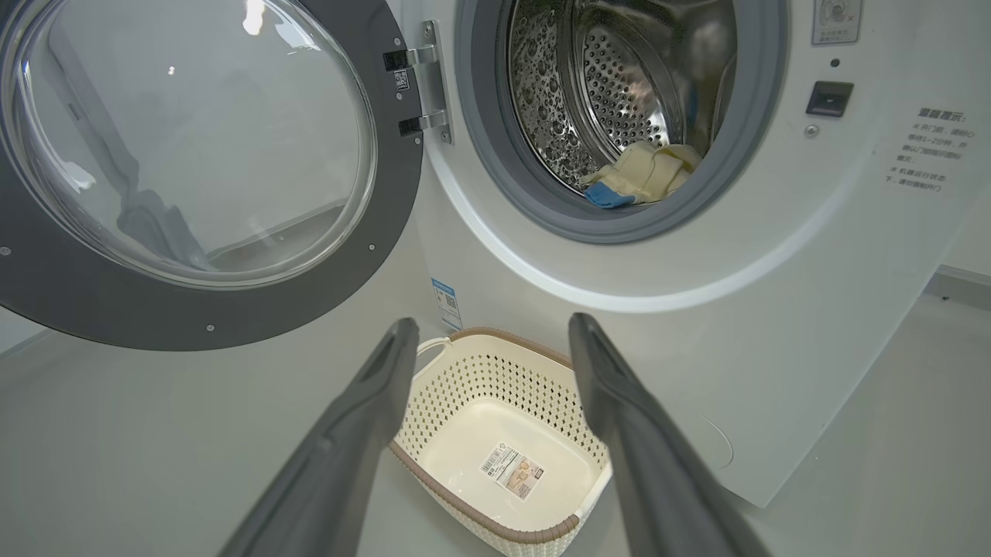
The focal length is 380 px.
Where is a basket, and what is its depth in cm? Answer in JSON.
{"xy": [504, 455], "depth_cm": 56.0}
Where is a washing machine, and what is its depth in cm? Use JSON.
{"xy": [290, 161], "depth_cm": 42.3}
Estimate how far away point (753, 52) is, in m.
0.25
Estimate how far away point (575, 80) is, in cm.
66.1
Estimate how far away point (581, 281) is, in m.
0.48
